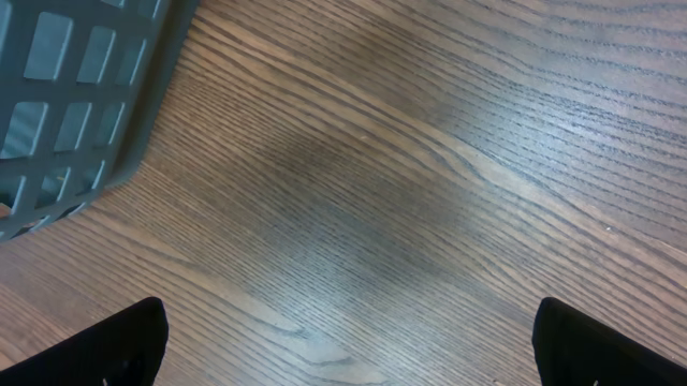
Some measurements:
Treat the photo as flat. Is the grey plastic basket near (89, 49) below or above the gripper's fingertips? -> Above.
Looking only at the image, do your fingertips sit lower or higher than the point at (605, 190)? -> Lower.
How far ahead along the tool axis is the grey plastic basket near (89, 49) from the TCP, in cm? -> 10.3
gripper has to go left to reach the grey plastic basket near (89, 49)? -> Yes.
